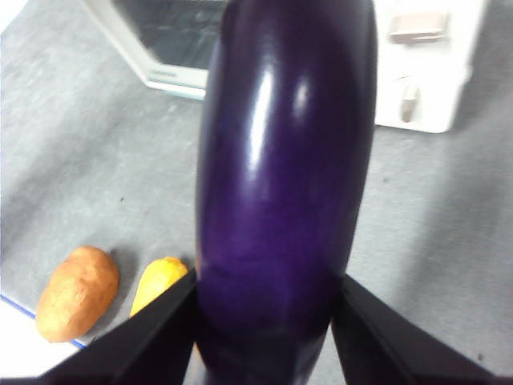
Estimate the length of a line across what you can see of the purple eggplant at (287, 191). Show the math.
Actual size: about 4.0 cm
Endpoints: (196, 187), (361, 196)
Size in the image = sqrt((361 - 196)^2 + (196 - 187)^2) = 165 px
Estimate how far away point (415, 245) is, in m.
0.323
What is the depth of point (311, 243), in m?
0.081
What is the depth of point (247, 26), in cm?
7.3
